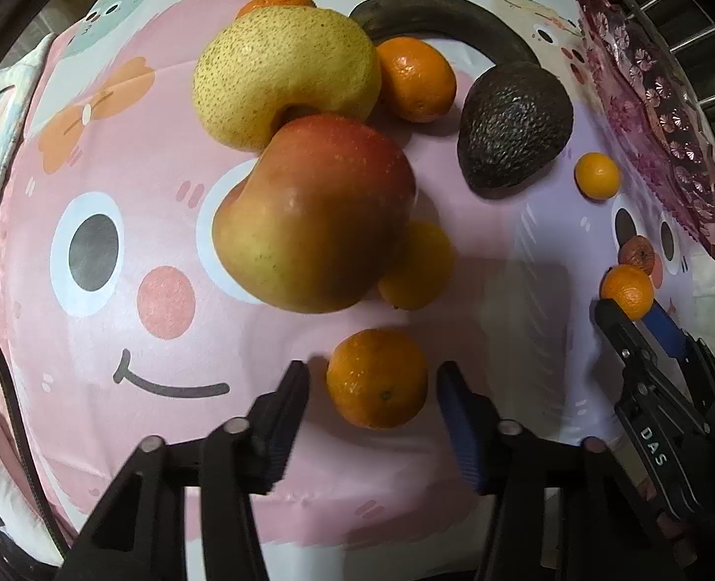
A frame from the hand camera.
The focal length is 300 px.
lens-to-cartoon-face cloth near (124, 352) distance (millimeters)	116
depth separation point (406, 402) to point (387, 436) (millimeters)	32
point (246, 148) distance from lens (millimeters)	100
